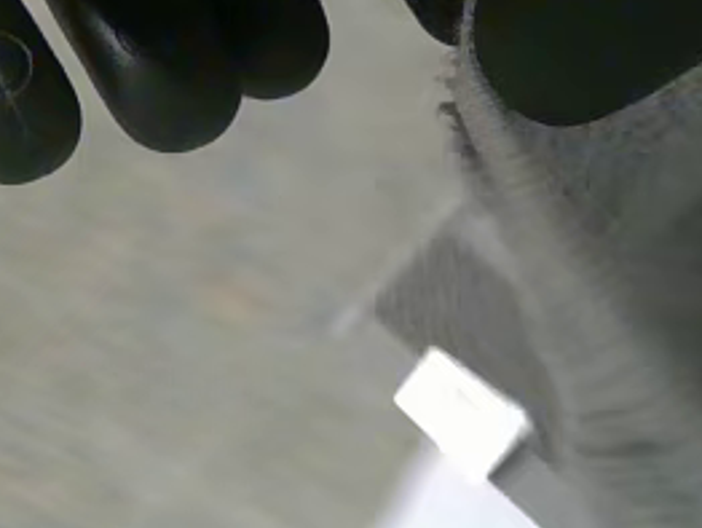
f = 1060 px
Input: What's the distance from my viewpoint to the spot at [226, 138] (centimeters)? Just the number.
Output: 60.7
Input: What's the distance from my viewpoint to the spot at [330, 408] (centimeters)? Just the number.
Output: 64.4
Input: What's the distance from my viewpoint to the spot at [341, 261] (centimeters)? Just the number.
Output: 63.0
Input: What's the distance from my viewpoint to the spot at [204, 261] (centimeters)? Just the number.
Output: 61.8
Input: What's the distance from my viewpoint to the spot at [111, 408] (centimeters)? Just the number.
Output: 62.5
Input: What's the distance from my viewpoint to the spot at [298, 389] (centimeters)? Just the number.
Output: 63.9
